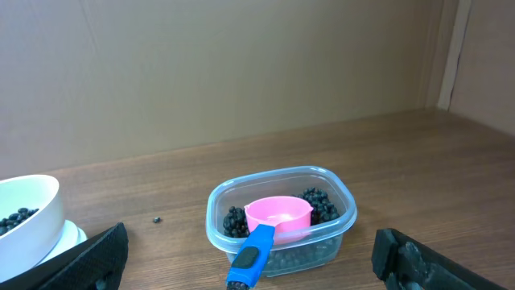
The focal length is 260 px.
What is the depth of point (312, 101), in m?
0.624
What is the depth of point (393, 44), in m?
0.589
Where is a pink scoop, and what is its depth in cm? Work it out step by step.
Location: (279, 212)
Edge pixels: (247, 220), (312, 208)
Span in pixels = sqrt((312 - 247)^2 + (220 - 208)^2) = 66 px
True span ≈ 7.3 cm
Depth = focal length * true span / span in pixels = 260 * 7.3 / 66 = 28.8 cm
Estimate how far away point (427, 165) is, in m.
0.441
